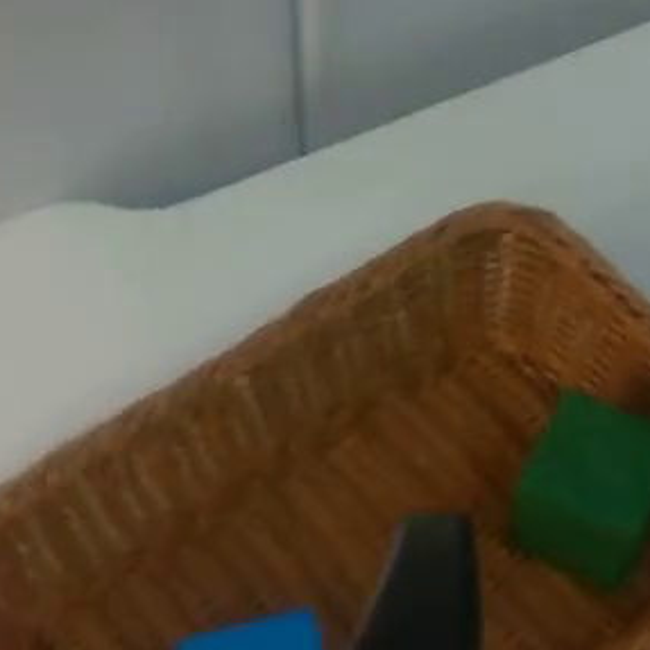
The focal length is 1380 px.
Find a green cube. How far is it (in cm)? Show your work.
Position in the image: (599, 467)
Endpoints: (560, 567), (620, 412)
Span in pixels = √((620 - 560)² + (567 - 412)²) = 166 px
True span ≈ 6.4 cm
Distance from the camera = focal length · true span / span in pixels = 1380 · 6.4 / 166 = 53.2 cm
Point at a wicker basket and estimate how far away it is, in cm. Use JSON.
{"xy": [247, 492], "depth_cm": 56.1}
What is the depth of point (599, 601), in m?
0.535
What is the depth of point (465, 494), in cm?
56.3
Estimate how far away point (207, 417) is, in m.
0.536
